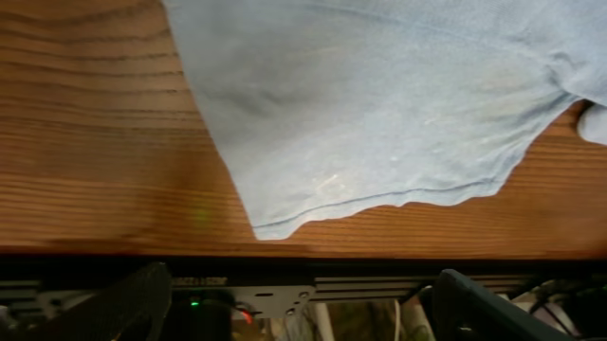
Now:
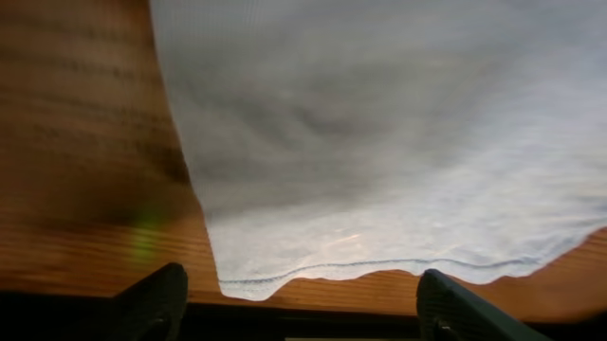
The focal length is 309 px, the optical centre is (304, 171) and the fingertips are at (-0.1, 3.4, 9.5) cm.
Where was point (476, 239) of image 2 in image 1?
[430, 167]
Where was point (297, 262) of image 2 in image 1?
[302, 205]
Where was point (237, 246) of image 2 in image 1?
[257, 197]
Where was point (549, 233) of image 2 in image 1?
[490, 153]
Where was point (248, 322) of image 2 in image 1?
[283, 269]
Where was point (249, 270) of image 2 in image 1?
[270, 215]
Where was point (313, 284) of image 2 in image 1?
[325, 229]
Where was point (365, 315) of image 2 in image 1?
[382, 260]
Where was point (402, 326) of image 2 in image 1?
[415, 267]
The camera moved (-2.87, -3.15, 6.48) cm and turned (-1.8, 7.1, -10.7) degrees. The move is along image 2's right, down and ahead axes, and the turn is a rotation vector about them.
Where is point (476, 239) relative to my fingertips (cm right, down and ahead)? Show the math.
Same point in image 1: (430, 167)
Lens distortion: small
Without the rotation = (430, 167) rotated by (1.8, -7.1, 10.7) degrees = (387, 177)
Parallax in x = 387 - 476 = -89 px
Pixels from centre = 387 - 304 = 83 px
Depth = (focal length × move right - pixels from centre × move ahead) / parallax = (309 × (-2.87) - 83 × 6.48) / (-89) = (-886.83 - 537.84) / (-89) = -1424.67 / (-89) = 16.0 cm
Right of the camera = (x - centre x) × depth / focal length = (476 - 304) × 16.0 / 309 = 8.9 cm
Down from the camera = (y - centre y) × depth / focal length = (239 - 171) × 16.0 / 309 = 3.5 cm
Offset = (right, down, depth) - fingertips = (8.9, 3.5, 16.0) - (-0.1, 3.4, 9.5) = (9.0, 0.1, 6.5) cm
Between the fingers? no
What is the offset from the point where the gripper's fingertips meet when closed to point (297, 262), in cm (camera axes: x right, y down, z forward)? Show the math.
Same point in image 1: (302, 205)
Lens distortion: small
Without the rotation = (302, 205) rotated by (1.8, -7.1, 10.7) degrees = (258, 191)
Parallax in y = 191 - 262 = -71 px
Pixels from centre = 191 - 171 = 20 px
Depth = (focal length × move down - pixels from centre × move ahead) / parallax = (309 × (-3.15) - 20 × 6.48) / (-71) = (-973.35 - 129.6) / (-71) = -1102.95 / (-71) = 15.5 cm
Right of the camera = (x - centre x) × depth / focal length = (297 - 304) × 15.5 / 309 = -0.4 cm
Down from the camera = (y - centre y) × depth / focal length = (262 - 171) × 15.5 / 309 = 4.6 cm
Offset = (right, down, depth) - fingertips = (-0.4, 4.6, 15.5) - (-0.1, 3.4, 9.5) = (-0.3, 1.2, 6.0) cm
Between the fingers? no
